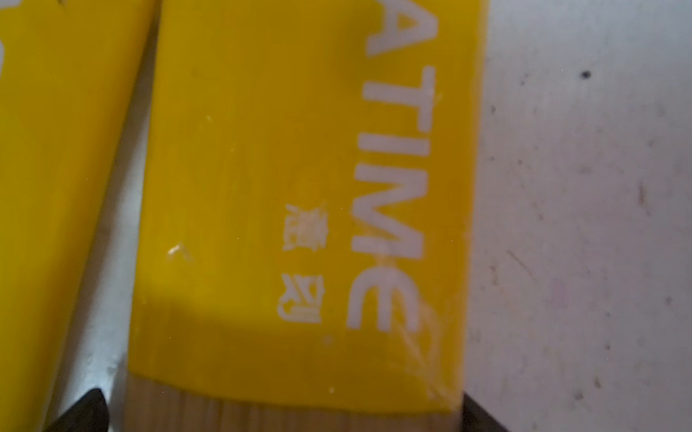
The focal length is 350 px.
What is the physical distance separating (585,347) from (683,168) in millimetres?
54

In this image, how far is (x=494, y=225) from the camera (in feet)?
0.36

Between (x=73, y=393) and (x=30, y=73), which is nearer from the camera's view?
(x=30, y=73)

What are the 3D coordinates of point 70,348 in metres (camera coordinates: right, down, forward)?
(-0.076, 0.035, 0.083)

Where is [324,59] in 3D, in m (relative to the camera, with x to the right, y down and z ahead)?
(-0.005, -0.031, 0.075)

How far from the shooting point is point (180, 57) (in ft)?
0.24

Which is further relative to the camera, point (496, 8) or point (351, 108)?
point (496, 8)

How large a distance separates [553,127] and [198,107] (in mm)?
99

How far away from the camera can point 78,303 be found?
0.275 ft

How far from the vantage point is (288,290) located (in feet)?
0.23

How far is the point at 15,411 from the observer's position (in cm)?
6.9

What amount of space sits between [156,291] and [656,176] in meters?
0.14

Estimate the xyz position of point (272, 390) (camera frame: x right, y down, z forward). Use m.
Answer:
(-0.015, 0.033, 0.070)

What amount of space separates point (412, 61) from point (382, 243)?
37mm

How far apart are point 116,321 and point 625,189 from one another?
0.480 feet

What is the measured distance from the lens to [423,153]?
7.9 centimetres

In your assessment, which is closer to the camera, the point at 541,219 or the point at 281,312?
the point at 281,312

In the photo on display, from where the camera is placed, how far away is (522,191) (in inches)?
4.44

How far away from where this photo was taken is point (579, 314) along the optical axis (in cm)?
11.5

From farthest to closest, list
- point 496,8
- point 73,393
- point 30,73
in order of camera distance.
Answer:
point 496,8 > point 73,393 > point 30,73

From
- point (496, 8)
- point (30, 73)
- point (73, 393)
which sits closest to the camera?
point (30, 73)

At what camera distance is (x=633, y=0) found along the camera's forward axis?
0.12m
